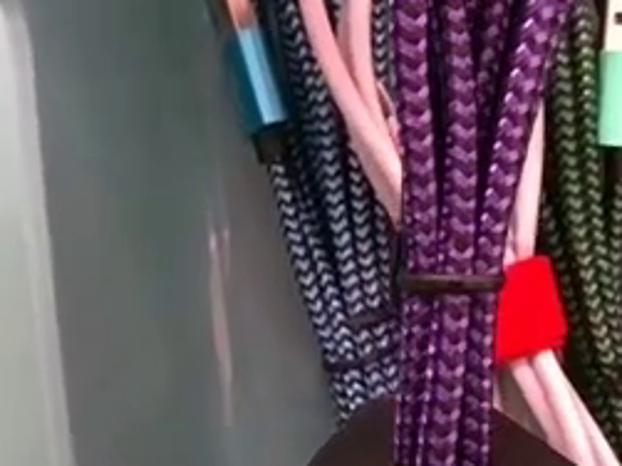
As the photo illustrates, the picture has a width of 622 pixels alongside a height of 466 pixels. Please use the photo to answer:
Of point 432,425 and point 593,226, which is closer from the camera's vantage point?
point 432,425

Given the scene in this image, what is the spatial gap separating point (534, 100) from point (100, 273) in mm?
70

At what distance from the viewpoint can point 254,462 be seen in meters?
0.152

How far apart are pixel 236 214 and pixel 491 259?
0.250 ft

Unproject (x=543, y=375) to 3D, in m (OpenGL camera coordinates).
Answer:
(0.037, -0.022, -0.123)

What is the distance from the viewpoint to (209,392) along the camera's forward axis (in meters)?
0.153

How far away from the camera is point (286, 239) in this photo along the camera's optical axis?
155 mm

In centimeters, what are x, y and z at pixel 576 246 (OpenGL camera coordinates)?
(4.5, -0.2, -13.4)

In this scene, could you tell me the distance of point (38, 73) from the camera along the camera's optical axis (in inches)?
4.44

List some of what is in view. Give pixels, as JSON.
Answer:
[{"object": "thin black tie", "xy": [442, 286]}, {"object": "red tie", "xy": [531, 311]}]

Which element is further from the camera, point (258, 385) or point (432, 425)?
point (258, 385)

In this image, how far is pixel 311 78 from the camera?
0.142 m

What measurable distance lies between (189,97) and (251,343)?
0.049 metres

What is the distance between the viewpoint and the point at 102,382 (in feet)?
0.389

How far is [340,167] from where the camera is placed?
143 millimetres

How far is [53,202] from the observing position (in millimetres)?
112

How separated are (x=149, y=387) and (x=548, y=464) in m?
0.076
